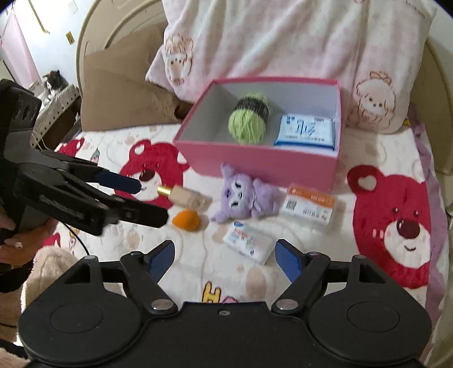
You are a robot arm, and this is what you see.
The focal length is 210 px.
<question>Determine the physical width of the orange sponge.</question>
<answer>5.2 centimetres</answer>
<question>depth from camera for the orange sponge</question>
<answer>38.9 centimetres</answer>
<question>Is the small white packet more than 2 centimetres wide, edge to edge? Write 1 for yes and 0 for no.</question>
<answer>1</answer>
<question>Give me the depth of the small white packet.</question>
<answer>34.0 centimetres</answer>
